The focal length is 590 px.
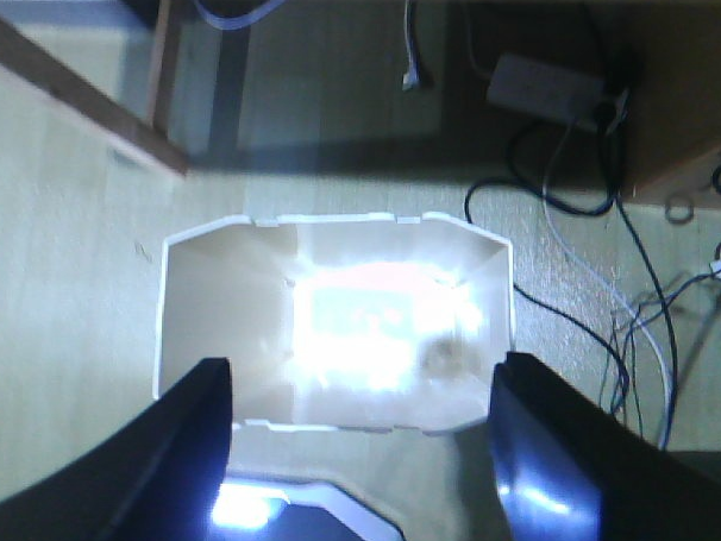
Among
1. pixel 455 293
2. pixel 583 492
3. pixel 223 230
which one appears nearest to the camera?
pixel 583 492

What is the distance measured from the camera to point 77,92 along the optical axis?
0.683 meters

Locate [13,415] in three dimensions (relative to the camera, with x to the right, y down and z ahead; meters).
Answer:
(-0.583, 0.244, 1.017)

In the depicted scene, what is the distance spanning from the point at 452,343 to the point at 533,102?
42.5 centimetres

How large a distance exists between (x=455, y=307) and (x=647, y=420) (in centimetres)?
34.9

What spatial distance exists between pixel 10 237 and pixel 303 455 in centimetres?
63.4

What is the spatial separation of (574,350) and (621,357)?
7.3cm

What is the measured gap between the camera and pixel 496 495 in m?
0.938

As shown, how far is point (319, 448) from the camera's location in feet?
3.160

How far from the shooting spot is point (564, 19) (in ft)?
3.309

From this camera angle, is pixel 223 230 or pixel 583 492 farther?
pixel 223 230

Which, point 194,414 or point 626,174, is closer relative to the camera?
point 194,414

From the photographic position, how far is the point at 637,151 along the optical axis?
92.9 cm

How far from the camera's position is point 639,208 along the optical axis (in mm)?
962

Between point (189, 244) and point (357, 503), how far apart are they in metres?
0.571

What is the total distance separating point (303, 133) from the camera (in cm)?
102.1

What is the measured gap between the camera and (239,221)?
21.16 inches

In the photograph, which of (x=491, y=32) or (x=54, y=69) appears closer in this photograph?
(x=54, y=69)

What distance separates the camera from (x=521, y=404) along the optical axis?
10.5 centimetres

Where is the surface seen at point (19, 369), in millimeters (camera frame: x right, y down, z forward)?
(-577, 167, 1020)

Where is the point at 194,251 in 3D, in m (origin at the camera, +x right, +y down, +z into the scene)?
(-0.154, -0.018, 0.552)

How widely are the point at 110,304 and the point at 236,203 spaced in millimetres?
272

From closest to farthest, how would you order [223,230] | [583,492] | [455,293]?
[583,492] < [223,230] < [455,293]
